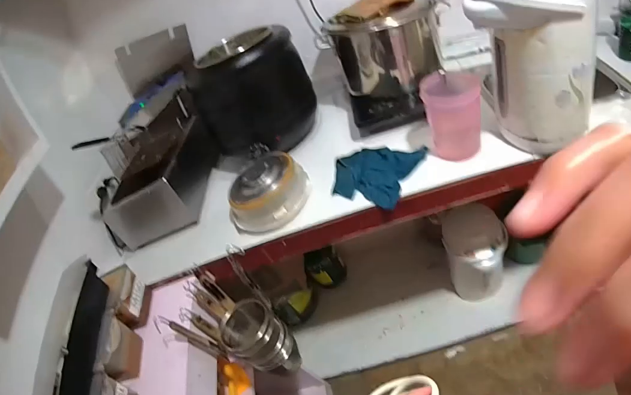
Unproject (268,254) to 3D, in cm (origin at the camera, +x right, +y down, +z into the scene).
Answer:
(-11.6, 13.2, 87.5)

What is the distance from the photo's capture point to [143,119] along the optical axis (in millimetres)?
942

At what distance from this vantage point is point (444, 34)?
3.830ft

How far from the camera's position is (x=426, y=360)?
4.311 feet

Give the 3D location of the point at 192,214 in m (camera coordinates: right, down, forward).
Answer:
(-0.337, 0.038, 0.966)

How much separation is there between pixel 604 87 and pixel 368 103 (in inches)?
26.94

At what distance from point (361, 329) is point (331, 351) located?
0.16 metres

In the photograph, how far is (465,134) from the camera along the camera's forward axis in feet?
2.15

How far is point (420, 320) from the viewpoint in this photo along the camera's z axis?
4.531 ft

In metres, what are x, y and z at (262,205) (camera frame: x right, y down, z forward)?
(-0.118, 0.016, 0.806)

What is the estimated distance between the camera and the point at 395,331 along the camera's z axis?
139.3cm

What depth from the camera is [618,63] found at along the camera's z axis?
2.674 ft

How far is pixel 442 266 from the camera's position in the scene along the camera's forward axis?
1.40 meters

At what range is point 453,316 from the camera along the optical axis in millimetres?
1326

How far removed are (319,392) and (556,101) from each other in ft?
4.16
